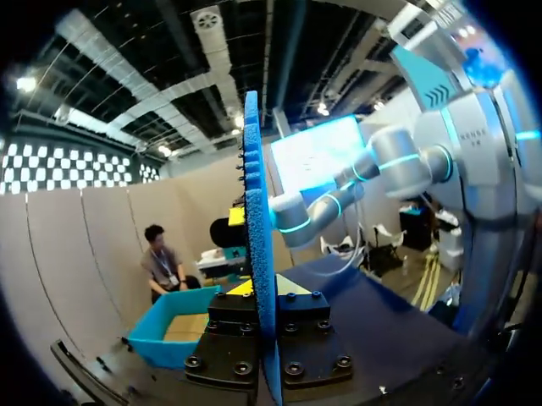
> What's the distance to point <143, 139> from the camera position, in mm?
Close to 4497 millimetres.
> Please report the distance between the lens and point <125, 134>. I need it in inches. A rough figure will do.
Estimated at 145 inches.
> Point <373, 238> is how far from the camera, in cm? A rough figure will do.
Around 180 centimetres.
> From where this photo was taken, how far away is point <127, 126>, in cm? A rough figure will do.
Its depth is about 358 centimetres.
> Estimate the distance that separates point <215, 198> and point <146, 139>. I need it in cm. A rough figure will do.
Approximately 447 centimetres.
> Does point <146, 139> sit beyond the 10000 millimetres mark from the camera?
no
